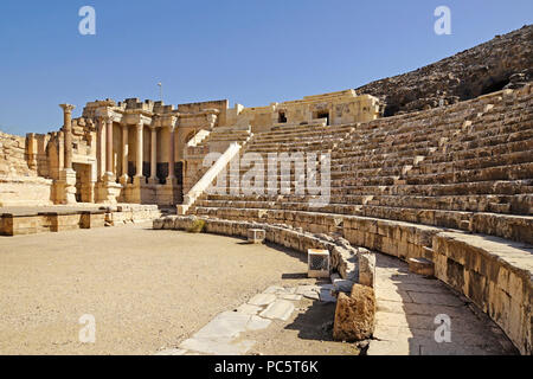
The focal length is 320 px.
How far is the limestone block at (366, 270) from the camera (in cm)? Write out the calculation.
Edge pixels: (367, 250), (367, 285)
Real size ≈ 39.4 cm
Apparent size = 285 - 250 = 35 px
Depth = focal length · real size / apparent size = 320 · 39.4 / 35 = 360.2 cm
